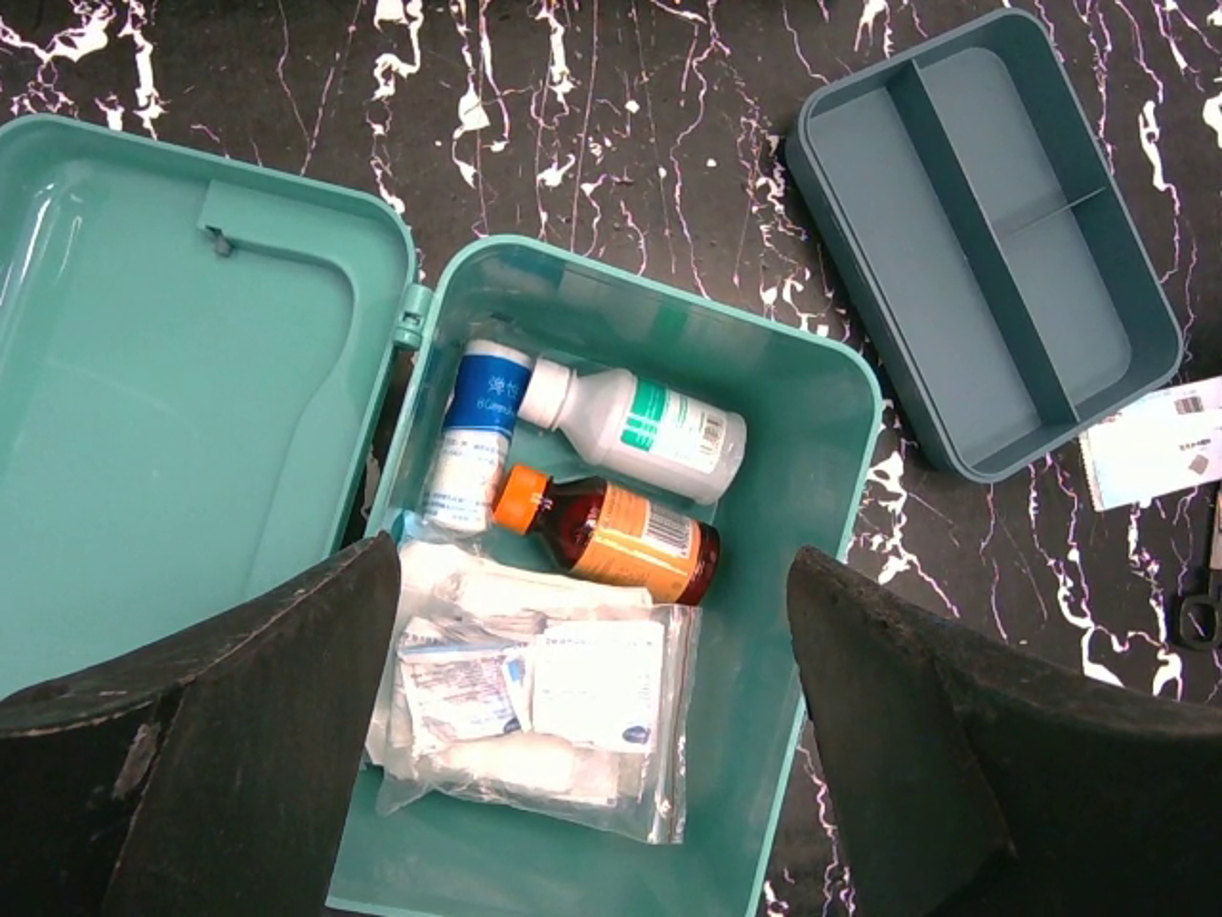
> Versus the white bottle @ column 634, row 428, is the teal tray @ column 205, row 310 further right or further left in the image?
left
> What horizontal direction, left or right, takes the orange cap @ column 524, row 488 to the teal tray @ column 205, row 310 in this picture?
left
> If the teal tray @ column 205, row 310 is your reference, is the orange cap @ column 524, row 488 up or down in this image?
down
> The gripper's maximum opening is 8 cm. Is the white bottle too wide to go between the fingers?
No
